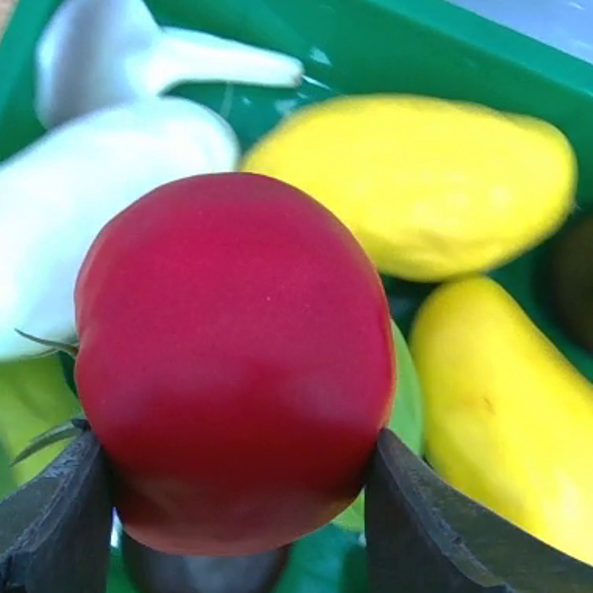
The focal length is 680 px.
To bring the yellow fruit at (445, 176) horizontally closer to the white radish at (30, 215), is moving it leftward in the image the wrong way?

No

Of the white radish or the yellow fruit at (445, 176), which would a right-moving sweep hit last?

The yellow fruit

